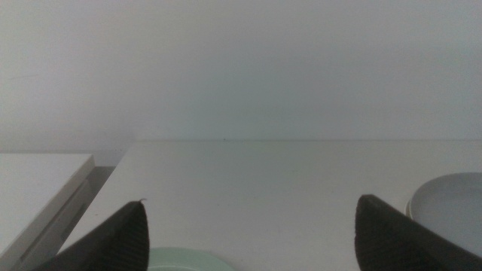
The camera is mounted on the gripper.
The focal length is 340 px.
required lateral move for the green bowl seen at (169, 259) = left
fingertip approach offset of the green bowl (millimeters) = 198
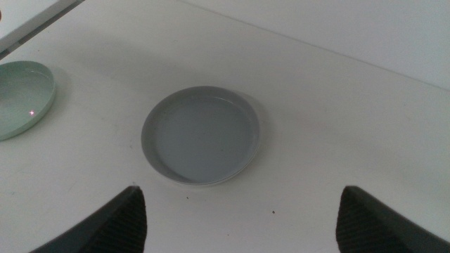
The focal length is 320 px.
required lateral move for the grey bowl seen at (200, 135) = left
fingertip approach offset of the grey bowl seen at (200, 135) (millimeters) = 370
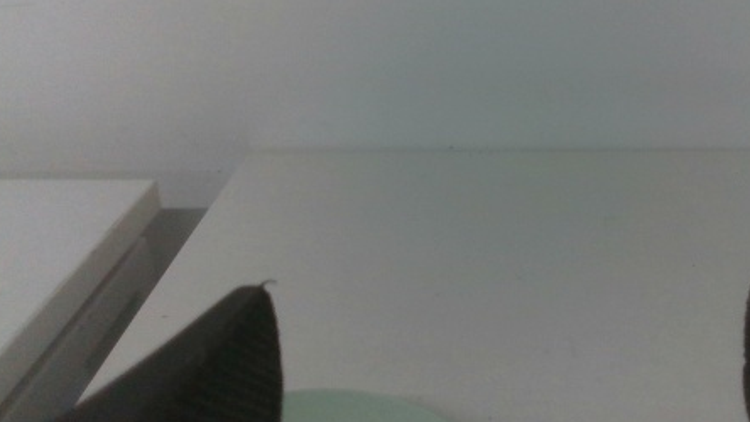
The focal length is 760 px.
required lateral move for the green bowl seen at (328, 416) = left
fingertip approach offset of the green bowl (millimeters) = 198
